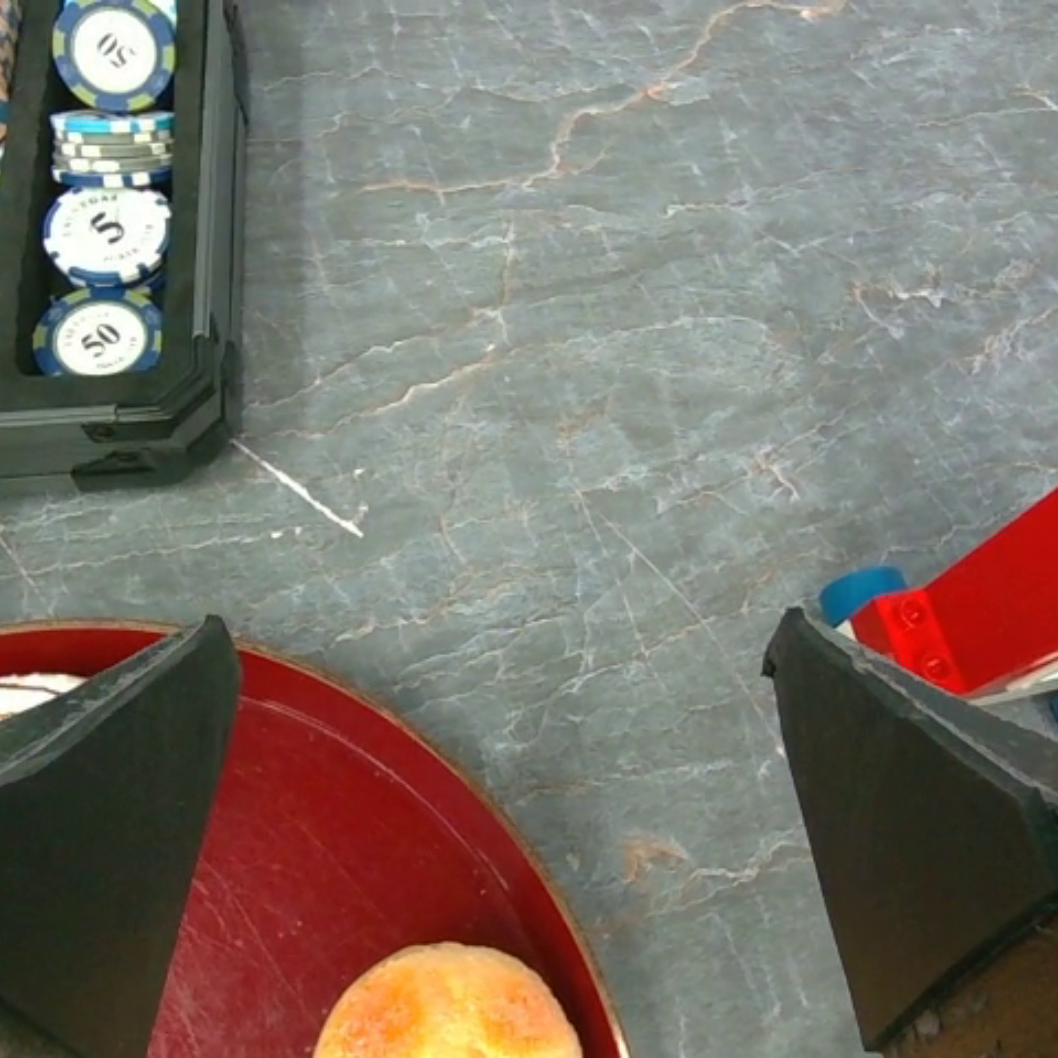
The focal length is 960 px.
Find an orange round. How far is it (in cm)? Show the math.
Pixel: (450, 1001)
Endpoints: (338, 1000), (556, 1000)
Apparent size = 556 − 338 = 218 px
Actual size ≈ 5.3 cm
Distance = focal length × actual size / apparent size = 960 × 5.3 / 218 = 23.3 cm
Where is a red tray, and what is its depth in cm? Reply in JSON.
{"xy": [364, 860], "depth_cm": 26.7}
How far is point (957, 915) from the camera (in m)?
0.089
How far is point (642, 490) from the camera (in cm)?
33.0
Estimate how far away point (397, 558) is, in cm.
31.3
